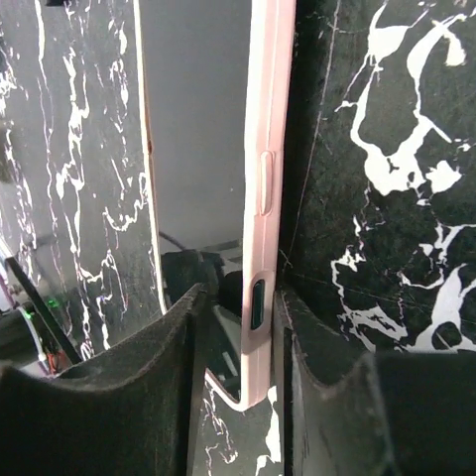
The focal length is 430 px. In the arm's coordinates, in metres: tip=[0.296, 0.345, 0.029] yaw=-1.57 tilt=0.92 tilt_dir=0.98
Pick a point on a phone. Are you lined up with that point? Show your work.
Phone: pixel (214, 45)
Spot straight below the gripper: (267, 281)
Gap right in the image ≈ -0.022 m
Gap up in the image ≈ 0.079 m
Image right, in the arm's axes = (cos(yaw), sin(yaw)) = (cos(-1.57), sin(-1.57)) = (0.001, -1.000)
Image up, in the arm's axes = (-sin(yaw), cos(yaw)) = (1.000, 0.001)
Move = gap right * image right + gap up * image up = -0.022 * (0.001, -1.000) + 0.079 * (1.000, 0.001) = (0.079, 0.022) m
New position = tip + move = (0.296, 0.345) + (0.079, 0.022) = (0.375, 0.367) m
Length of the move = sqrt(0.079^2 + 0.022^2) = 0.082 m
Lined up (within 0.02 m)? 0.082 >= 0.02, so no
